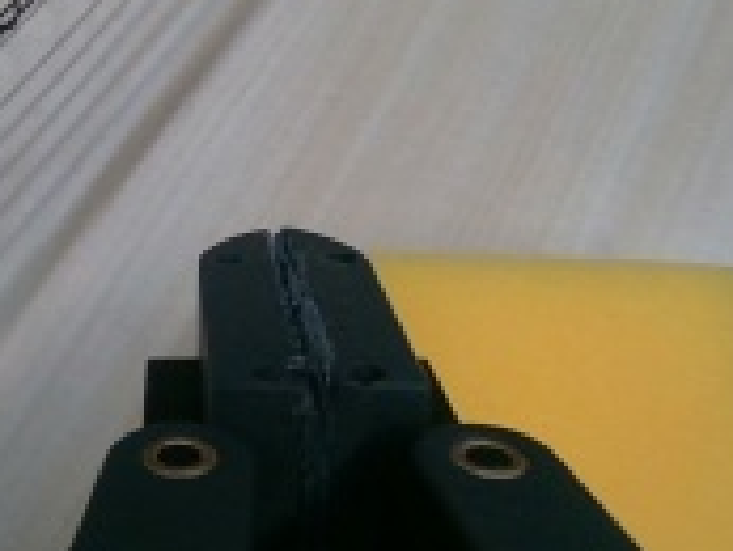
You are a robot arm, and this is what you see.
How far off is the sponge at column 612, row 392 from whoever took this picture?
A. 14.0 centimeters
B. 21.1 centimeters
A

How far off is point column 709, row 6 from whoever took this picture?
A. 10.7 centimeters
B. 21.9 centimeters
B

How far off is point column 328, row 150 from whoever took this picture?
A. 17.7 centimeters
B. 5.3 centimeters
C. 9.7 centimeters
A

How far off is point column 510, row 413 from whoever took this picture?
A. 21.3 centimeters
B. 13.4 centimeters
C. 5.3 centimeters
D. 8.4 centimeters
B

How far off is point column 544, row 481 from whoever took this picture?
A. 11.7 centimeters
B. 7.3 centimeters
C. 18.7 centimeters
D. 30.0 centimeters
B

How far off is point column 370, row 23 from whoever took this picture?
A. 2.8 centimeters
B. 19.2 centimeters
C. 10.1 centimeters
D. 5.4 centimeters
B

